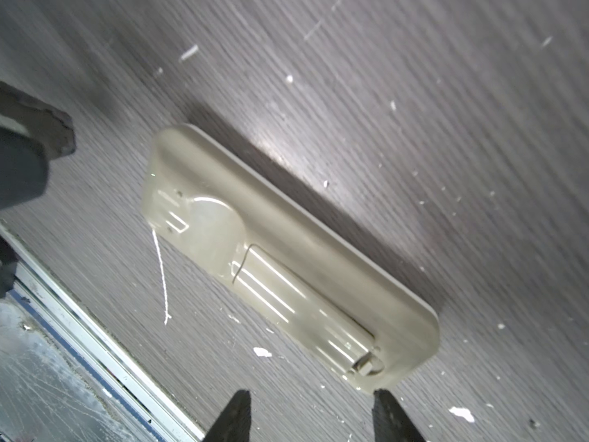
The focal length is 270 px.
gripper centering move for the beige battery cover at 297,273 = 0.5 centimeters left, then 3.3 centimeters up.
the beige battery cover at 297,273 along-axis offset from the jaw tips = 2.5 centimeters.
